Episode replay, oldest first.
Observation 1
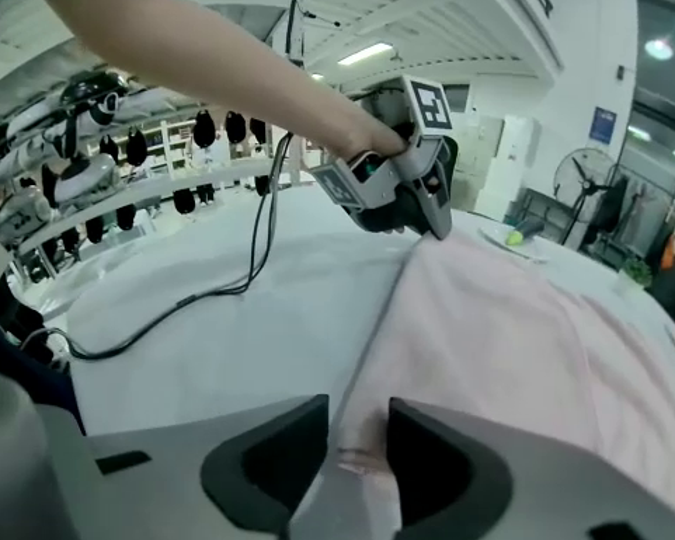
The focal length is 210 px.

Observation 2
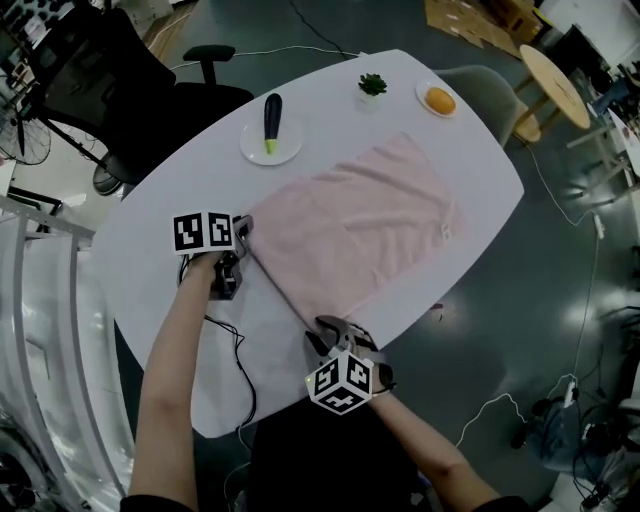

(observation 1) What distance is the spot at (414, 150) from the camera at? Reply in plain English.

About 17.6 centimeters.

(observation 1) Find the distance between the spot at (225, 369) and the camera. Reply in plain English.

Roughly 13.5 centimeters from the viewpoint.

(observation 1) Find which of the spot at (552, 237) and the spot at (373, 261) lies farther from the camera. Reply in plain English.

The more distant is the spot at (552, 237).

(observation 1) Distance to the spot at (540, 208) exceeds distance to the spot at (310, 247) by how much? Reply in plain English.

About 178.6 centimeters.

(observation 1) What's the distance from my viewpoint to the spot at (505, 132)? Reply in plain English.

I'd estimate 207.6 centimeters.

